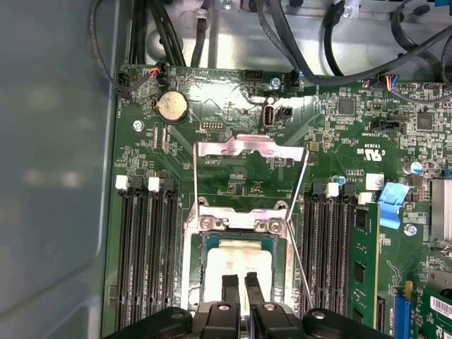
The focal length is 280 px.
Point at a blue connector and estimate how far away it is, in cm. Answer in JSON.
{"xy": [394, 192], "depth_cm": 19.0}
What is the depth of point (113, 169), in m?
0.19
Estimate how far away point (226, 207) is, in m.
0.19
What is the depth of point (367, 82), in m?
0.20
